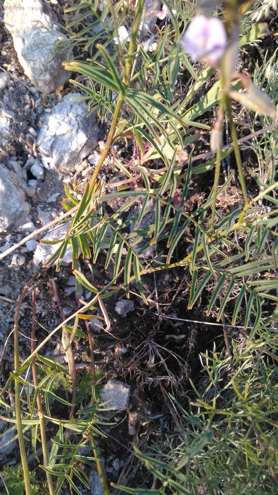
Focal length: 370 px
Edge to edge, the lilac flower seen at (205, 39) spans 1.8 cm.
The depth of the lilac flower seen at (205, 39) is 14.6 cm.
